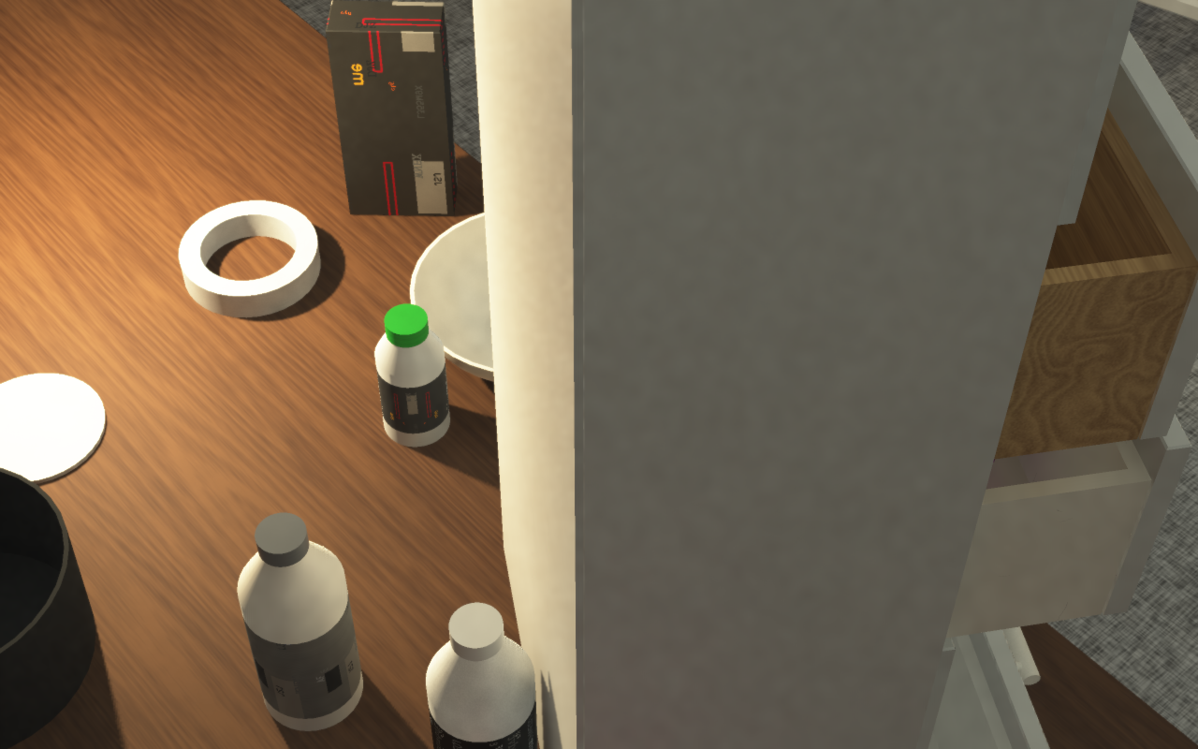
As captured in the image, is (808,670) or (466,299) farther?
(466,299)

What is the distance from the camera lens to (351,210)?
4.759ft

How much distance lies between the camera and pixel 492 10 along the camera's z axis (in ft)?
2.578

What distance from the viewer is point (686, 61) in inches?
21.66

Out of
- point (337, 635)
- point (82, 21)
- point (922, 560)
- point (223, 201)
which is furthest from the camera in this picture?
point (82, 21)

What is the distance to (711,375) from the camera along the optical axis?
0.663 metres

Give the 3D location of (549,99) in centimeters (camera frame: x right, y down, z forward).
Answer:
(-1.7, -9.6, 61.5)

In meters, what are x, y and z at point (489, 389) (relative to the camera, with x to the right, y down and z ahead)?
(-0.082, 0.012, 1.327)

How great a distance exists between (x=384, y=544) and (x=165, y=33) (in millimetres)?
629

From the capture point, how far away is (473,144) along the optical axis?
2.757m

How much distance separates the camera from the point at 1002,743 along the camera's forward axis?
3.290 ft

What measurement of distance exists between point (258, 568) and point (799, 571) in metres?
0.397

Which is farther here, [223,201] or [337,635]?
[223,201]

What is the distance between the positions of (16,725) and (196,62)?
69.2cm

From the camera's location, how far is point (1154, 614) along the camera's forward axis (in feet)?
7.131

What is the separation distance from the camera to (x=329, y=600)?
1052mm

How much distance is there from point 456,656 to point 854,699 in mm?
238
